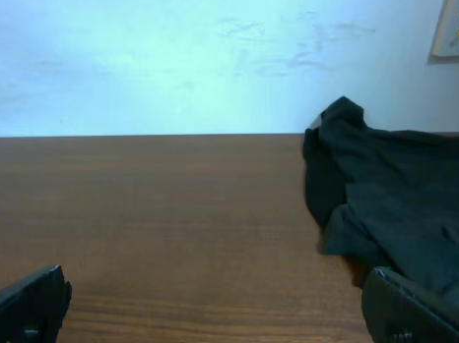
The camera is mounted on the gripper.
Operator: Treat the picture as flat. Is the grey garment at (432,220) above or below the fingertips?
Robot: above
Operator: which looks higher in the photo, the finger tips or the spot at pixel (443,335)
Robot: the finger tips
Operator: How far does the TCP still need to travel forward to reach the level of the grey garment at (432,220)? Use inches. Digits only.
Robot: 8.1
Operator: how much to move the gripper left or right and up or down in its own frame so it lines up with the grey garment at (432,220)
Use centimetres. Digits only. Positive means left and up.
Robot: -22.4, -11.7
